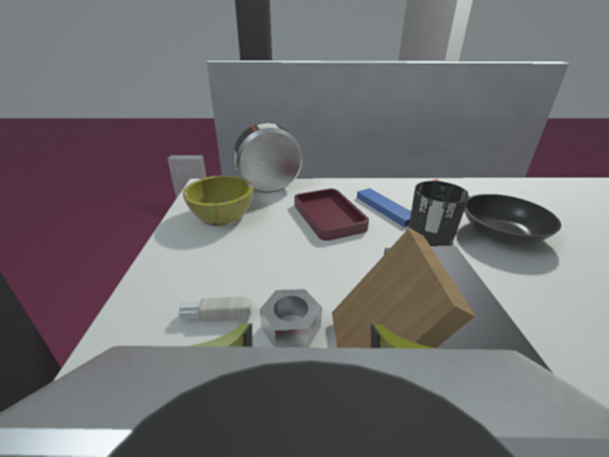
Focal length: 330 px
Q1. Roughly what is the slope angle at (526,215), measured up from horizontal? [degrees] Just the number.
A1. 50

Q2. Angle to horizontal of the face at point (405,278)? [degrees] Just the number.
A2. 58

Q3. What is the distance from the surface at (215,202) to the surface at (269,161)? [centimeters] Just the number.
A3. 8.4

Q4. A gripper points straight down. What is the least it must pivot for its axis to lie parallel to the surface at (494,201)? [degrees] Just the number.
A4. 30

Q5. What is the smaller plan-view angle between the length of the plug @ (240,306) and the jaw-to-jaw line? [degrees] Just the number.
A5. 5

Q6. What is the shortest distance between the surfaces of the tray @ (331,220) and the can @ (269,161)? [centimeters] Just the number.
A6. 3.4

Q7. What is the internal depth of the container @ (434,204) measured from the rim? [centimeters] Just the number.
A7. 4.9

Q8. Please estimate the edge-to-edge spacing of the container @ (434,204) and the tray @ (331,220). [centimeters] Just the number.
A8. 4.2

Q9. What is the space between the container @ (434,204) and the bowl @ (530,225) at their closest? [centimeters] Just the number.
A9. 1.0

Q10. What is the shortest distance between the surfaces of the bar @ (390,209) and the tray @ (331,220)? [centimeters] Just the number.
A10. 2.4

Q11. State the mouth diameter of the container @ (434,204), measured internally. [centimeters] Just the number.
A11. 4.9

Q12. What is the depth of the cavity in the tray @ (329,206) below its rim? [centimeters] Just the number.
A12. 0.9

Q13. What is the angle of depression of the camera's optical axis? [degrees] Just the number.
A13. 32

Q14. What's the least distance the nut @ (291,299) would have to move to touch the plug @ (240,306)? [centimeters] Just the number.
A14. 1.2

